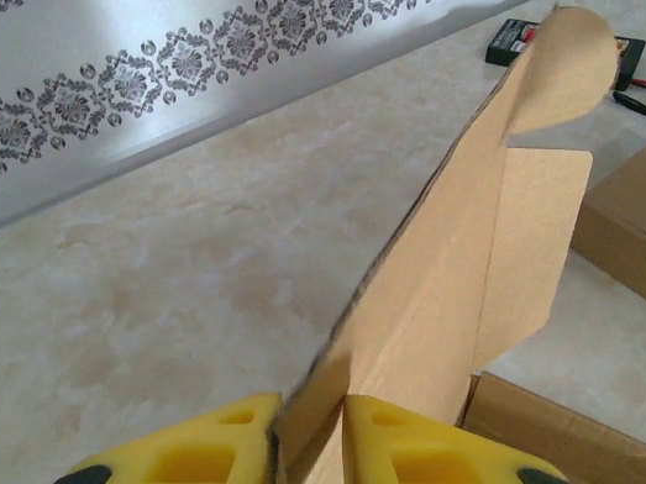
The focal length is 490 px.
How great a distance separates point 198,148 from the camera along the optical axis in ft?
1.672

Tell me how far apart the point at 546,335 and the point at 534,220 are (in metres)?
0.161

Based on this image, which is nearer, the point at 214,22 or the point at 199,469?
the point at 199,469

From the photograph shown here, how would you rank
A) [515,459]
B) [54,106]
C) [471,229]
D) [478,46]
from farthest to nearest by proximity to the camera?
[478,46]
[54,106]
[471,229]
[515,459]

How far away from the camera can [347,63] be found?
57.5 centimetres

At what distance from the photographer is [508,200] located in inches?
7.83

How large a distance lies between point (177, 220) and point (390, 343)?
36.5 cm

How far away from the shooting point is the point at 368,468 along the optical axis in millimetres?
65

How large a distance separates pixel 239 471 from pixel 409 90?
51.4 cm

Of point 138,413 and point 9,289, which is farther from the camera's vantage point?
point 9,289

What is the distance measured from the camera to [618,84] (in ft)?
1.585

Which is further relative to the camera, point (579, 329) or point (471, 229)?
point (579, 329)

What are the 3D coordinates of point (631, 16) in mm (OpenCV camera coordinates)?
(358, -261, 567)

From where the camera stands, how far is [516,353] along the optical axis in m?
0.334

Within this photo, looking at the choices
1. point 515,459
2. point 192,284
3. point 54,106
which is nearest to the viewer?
point 515,459

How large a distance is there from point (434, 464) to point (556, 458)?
0.255 metres

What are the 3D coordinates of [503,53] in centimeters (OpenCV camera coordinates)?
(19.5, -20.4, 52.8)

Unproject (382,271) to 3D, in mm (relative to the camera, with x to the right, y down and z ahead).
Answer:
(12, 6, 98)

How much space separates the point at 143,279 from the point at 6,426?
0.472 feet

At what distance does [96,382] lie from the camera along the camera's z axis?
1.165 ft

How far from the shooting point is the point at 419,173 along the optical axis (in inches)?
17.70

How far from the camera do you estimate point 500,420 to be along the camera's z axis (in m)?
0.288

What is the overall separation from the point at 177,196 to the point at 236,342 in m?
0.176
